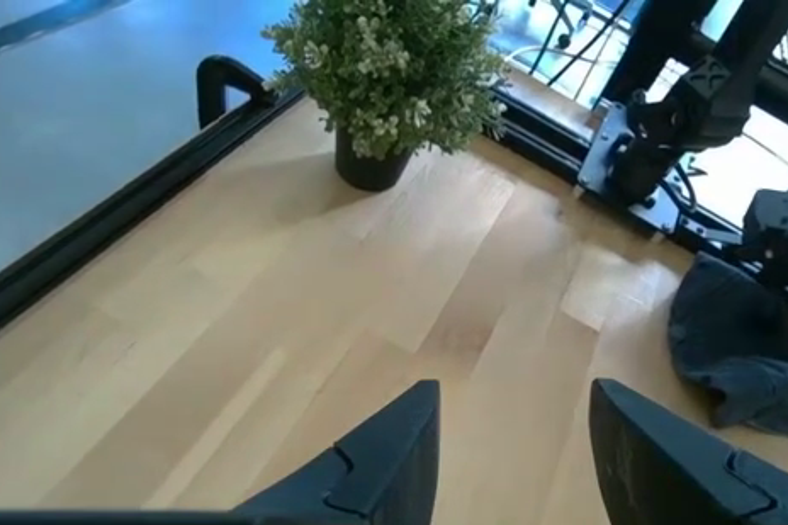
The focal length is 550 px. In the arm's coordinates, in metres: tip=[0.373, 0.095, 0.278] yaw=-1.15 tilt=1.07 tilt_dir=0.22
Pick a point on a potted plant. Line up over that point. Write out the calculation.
Potted plant: pixel (393, 62)
Spot straight below the gripper: below the image
Error right in the image ≈ -0.031 m
Error up in the image ≈ 0.318 m
Image right, in the arm's axes = (cos(yaw), sin(yaw)) = (cos(-1.15), sin(-1.15)) = (0.408, -0.913)
Image up, in the arm's axes = (-sin(yaw), cos(yaw)) = (0.913, 0.408)
Move = error right × image right + error up × image up = -0.031 × (0.408, -0.913) + 0.318 × (0.913, 0.408) = (0.278, 0.158) m
Goal = tip + move = (0.373, 0.095) + (0.278, 0.158) = (0.651, 0.253) m
Length of the move = √(0.278² + 0.158²) = 0.320 m
Lined up already (within 0.02 m)? 0.320 ≥ 0.02, so no
